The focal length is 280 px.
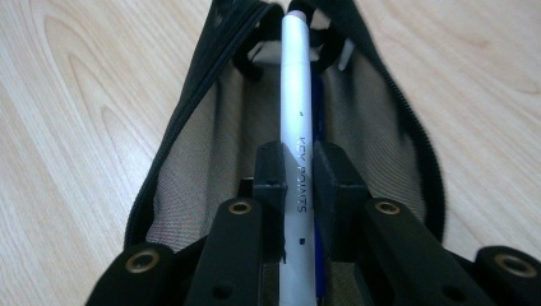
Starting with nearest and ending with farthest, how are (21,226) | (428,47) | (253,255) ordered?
(253,255)
(21,226)
(428,47)

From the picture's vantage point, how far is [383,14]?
0.19 m

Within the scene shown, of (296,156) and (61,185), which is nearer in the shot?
(296,156)

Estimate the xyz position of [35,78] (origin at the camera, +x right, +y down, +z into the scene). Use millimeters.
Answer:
(-158, -50, 185)

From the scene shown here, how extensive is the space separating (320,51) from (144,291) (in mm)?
149

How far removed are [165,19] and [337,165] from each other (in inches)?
6.83

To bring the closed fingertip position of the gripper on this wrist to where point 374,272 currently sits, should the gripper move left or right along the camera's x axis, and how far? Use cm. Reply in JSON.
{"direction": "right", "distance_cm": 1.6}

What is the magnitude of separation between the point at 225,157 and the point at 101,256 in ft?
0.29

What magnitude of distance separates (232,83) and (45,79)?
0.417 ft

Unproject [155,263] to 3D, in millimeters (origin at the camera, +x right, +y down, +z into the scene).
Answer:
(-24, 23, 58)

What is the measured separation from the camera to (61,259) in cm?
15.3

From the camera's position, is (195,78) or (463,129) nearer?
(195,78)

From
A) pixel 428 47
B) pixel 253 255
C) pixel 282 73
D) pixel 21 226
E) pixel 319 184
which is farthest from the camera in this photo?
pixel 428 47

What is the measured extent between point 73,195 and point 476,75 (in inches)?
10.17

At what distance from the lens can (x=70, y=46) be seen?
0.19 m

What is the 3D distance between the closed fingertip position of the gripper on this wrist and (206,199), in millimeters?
66

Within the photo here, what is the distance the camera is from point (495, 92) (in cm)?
17.1

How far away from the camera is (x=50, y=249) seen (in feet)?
0.51

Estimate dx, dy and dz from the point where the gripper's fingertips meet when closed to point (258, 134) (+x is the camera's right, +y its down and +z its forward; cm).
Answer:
(-1.6, -1.8, 5.6)

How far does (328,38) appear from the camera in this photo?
148mm

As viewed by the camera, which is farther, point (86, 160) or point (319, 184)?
point (86, 160)

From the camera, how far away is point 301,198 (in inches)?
3.63

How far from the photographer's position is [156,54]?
186 millimetres

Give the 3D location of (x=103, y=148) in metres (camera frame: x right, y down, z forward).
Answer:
(-0.102, -0.002, 0.170)

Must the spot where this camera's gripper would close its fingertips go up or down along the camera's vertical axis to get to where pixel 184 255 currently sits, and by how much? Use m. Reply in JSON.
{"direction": "down", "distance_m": 0.018}

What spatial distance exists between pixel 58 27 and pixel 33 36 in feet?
0.06

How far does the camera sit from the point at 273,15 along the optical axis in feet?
0.39
